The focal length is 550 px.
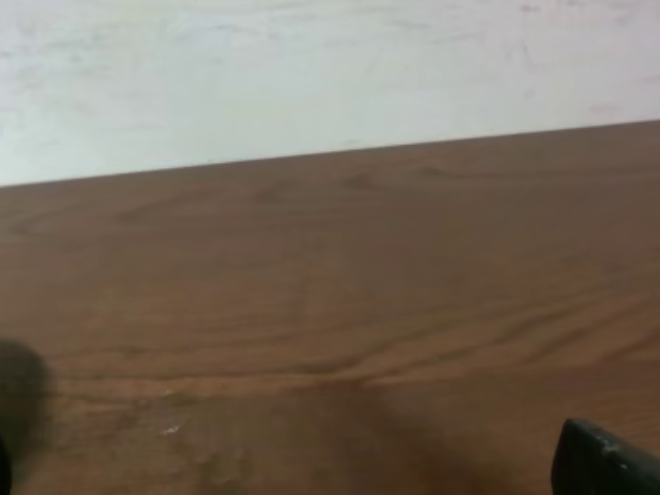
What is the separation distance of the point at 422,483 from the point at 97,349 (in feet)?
0.736

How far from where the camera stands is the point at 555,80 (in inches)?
24.55

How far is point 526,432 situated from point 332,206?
0.912 ft

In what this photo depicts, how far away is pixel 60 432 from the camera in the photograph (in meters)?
0.298

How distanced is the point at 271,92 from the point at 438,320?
321mm

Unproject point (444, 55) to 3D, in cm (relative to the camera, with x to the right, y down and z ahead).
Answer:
(11.6, -19.7, 58.9)

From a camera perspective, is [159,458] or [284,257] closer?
[159,458]

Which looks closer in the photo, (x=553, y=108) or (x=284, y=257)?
(x=284, y=257)

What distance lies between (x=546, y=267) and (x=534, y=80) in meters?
0.278

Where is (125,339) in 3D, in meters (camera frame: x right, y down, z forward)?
(-0.141, 0.063, 0.365)

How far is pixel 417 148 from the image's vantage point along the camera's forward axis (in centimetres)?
62.4

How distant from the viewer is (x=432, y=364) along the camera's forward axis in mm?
343

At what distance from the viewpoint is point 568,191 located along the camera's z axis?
1.740 ft

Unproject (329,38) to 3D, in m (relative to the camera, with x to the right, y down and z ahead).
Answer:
(-0.003, -0.208, 0.561)

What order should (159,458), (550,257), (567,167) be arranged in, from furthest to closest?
1. (567,167)
2. (550,257)
3. (159,458)

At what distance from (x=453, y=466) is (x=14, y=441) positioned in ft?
0.793

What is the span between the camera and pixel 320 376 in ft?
1.100

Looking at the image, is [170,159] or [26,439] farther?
[170,159]

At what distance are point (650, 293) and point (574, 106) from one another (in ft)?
1.018

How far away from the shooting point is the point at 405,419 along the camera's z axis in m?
0.307

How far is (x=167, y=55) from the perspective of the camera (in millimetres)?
541

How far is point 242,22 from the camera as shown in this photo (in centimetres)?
53.9

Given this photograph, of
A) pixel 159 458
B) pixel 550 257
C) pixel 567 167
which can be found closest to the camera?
pixel 159 458
